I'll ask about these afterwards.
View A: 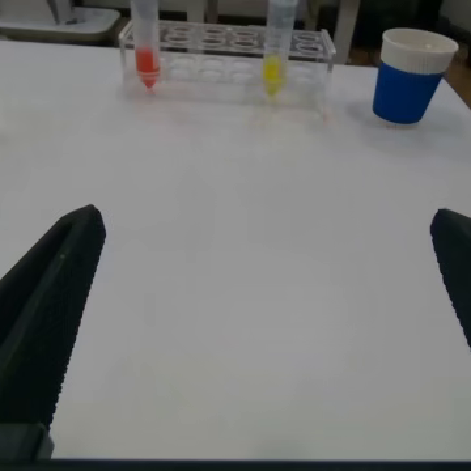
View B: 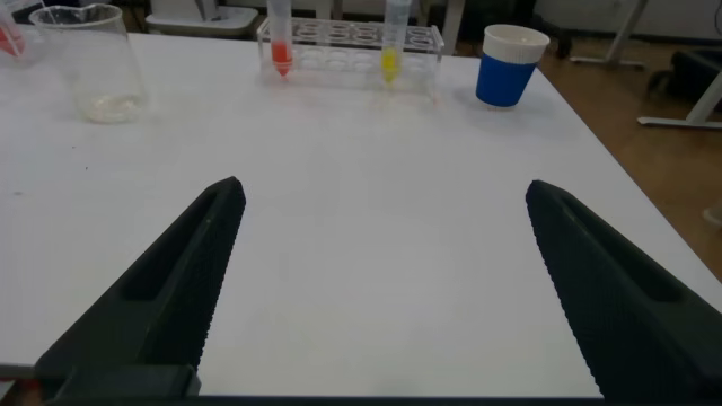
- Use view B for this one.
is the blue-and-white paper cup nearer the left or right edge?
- Right.
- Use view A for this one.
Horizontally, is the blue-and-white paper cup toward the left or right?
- Right.
